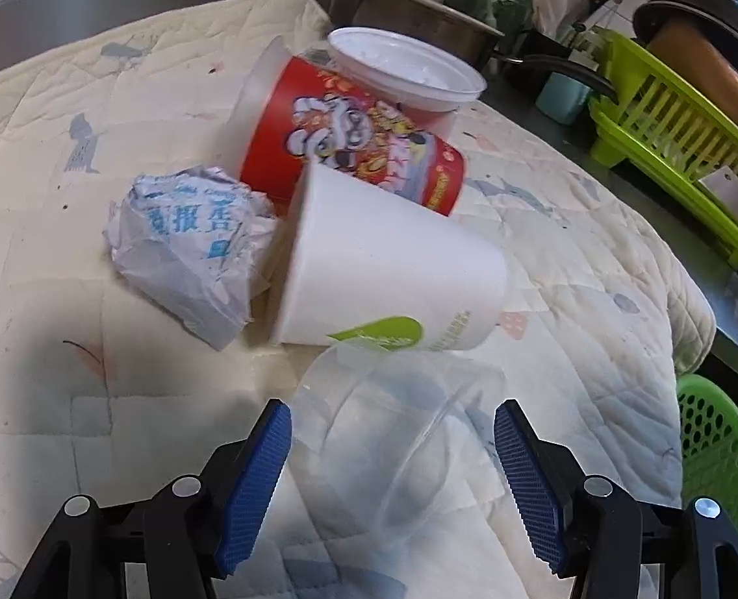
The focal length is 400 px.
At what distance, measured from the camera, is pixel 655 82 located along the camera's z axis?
35.1cm

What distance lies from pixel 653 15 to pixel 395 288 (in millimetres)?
602

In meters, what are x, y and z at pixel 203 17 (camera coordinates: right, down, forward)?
(-0.168, -0.278, 0.298)

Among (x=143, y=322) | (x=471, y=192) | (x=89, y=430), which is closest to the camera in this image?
(x=89, y=430)

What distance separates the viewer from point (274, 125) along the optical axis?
153mm

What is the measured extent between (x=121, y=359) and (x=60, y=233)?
0.088m

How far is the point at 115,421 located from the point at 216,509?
8.2cm

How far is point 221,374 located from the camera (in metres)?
0.147

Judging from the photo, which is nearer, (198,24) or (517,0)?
(198,24)

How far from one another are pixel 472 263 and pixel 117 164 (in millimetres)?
214

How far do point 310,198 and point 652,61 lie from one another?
1.601ft

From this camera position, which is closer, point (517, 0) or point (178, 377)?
point (178, 377)

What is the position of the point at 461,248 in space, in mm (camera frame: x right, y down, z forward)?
(34, -19, 146)

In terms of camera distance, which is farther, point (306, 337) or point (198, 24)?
point (198, 24)

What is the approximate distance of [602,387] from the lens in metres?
0.193

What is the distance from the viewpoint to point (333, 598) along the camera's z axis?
105mm

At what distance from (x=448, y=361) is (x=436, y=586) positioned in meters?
0.099

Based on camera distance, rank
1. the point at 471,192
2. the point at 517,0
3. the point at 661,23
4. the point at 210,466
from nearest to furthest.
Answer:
the point at 210,466, the point at 471,192, the point at 661,23, the point at 517,0

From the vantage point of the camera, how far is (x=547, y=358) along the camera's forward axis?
0.196 meters

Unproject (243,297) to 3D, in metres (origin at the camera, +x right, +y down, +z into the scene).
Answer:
(-0.044, -0.001, 0.136)

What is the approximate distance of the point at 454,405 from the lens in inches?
6.49

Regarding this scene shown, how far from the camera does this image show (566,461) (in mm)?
80

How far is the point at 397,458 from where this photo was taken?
14.4 centimetres
